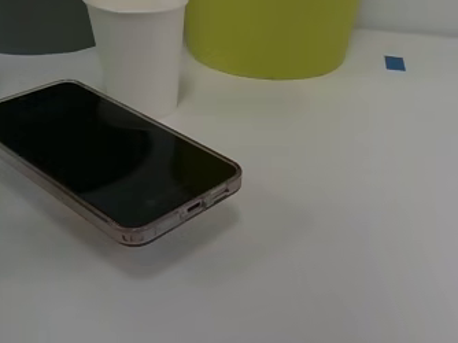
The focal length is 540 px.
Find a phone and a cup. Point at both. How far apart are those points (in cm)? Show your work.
Phone: at (103, 155), depth ≈ 28.8 cm
Cup: at (135, 41), depth ≈ 35.8 cm
Gap in the image plane ≈ 8.8 cm
Depth gap = 35.8 − 28.8 = 7.0 cm
Straight-line distance = √(gap in the image plane² + depth gap²) = √(8.8² + 7.0²) = 11.2 cm
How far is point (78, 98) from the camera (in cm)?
34.0
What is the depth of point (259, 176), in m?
0.354
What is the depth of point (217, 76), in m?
0.480
